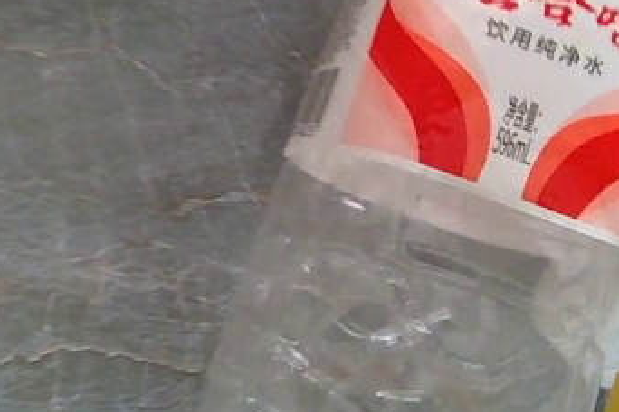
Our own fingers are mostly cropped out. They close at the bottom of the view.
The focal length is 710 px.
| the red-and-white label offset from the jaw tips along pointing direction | 4.5 centimeters. |
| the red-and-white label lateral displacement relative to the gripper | Right 4.3 centimeters. |
